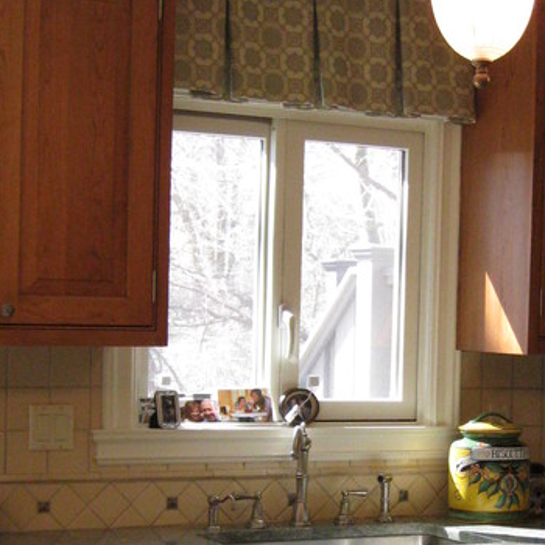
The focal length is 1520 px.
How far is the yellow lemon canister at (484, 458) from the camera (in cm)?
445.3
